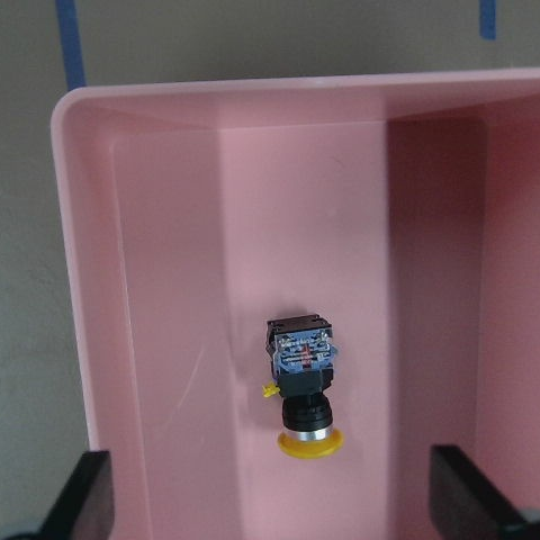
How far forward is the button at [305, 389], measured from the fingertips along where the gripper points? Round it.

13 cm

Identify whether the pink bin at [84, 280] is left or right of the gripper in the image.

left

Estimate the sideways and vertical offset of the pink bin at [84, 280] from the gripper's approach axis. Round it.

left 7 cm, up 5 cm

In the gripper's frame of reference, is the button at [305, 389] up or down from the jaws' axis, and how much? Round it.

down 2 cm

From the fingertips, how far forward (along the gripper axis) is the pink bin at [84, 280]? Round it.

6 cm

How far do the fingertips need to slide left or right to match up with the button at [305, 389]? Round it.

right 3 cm

